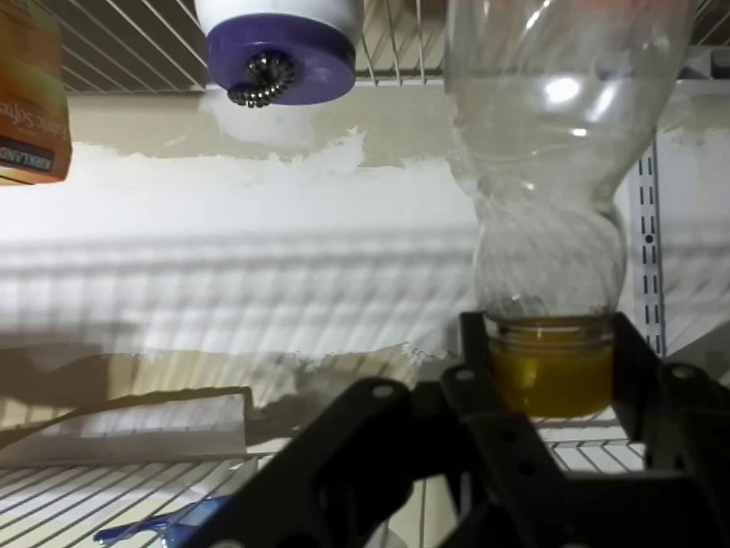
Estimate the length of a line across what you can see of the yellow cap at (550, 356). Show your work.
Real span ≈ 2.7 cm
Edge pixels: (549, 418), (551, 317)
Apparent span = √((551 − 549)² + (418 − 317)²) = 101 px
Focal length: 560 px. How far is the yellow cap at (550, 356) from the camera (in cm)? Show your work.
Depth = focal length × real span ÷ apparent span = 560 × 2.7 ÷ 101 = 15.0 cm
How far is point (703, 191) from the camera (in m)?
0.608
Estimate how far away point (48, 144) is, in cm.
40.5
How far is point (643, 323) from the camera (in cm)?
60.0
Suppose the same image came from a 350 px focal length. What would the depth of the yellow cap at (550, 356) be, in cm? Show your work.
Depth = focal length × real span ÷ apparent span = 350 × 2.7 ÷ 101 = 9.4 cm
